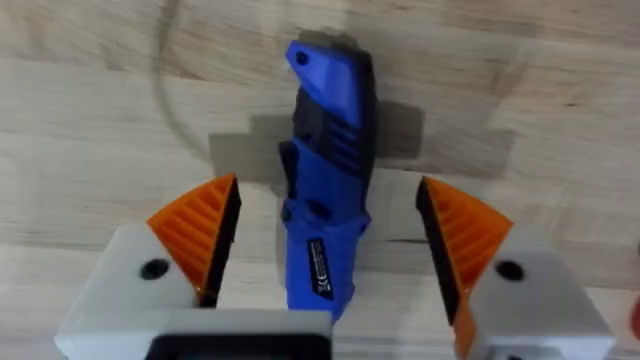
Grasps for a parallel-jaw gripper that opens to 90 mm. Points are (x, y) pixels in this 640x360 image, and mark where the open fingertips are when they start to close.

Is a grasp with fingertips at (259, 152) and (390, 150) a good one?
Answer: Yes

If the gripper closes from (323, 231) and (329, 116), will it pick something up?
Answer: No

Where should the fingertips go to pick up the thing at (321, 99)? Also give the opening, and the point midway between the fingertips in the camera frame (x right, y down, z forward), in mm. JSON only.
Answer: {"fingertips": [[265, 185], [379, 184]], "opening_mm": 74, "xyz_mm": [-1, 7, 236]}

